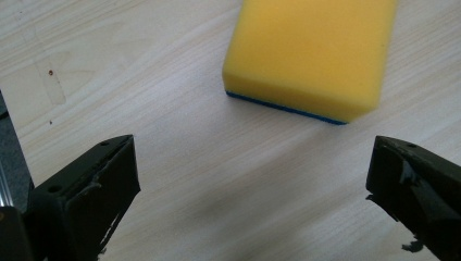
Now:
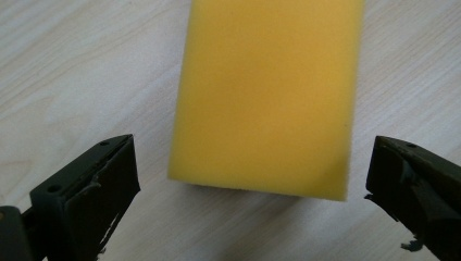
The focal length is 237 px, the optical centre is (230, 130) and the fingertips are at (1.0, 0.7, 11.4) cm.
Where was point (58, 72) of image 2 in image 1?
[131, 4]
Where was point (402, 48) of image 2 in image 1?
[436, 17]
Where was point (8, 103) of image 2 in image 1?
[87, 23]
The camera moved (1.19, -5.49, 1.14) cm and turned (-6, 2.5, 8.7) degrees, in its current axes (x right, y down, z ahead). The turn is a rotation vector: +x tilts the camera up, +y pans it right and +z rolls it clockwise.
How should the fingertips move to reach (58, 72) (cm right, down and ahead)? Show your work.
Same point in image 1: (131, 4)
Lens distortion: small
With the camera's turn undone = (131, 4) rotated by (6, -2.5, -8.7) degrees = (90, -14)
Disparity in y = -14 - 72 = -86 px
Pixels from centre = -14 - 130 = -144 px
Depth = (focal length * move down - pixels from centre * move ahead) / disparity = (237 * (-5.49) - (-144) * 1.14) / (-86) = (-1301.13 - (-164.16)) / (-86) = -1136.97 / (-86) = 13.2 cm
Right of the camera ≈ -9.7 cm
Down from the camera ≈ -3.3 cm
From the fingertips = (right, down, depth) - fingertips = (-9.7, -3.3, 13.2) - (1.0, 0.7, 11.4) = (-10.7, -4.0, 1.8) cm
Is that point where the fingertips would close? no
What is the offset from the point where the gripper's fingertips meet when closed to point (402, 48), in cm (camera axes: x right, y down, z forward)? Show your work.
Same point in image 1: (436, 17)
Lens distortion: small
With the camera's turn undone = (436, 17) rotated by (6, -2.5, -8.7) degrees = (409, -41)
Disparity in y = -41 - 48 = -89 px
Pixels from centre = -41 - 130 = -171 px
Depth = (focal length * move down - pixels from centre * move ahead) / disparity = (237 * (-5.49) - (-171) * 1.14) / (-89) = (-1301.13 - (-194.94)) / (-89) = -1106.19 / (-89) = 12.4 cm
Right of the camera = (x - centre x) * depth / focal length = (402 - 230) * 12.4 / 237 = 9.0 cm
Down from the camera = (y - centre y) * depth / focal length = (48 - 130) * 12.4 / 237 = -4.3 cm
From the fingertips = (right, down, depth) - fingertips = (9.0, -4.3, 12.4) - (1.0, 0.7, 11.4) = (8.0, -5.0, 1.0) cm
Is that point where the fingertips would close? no
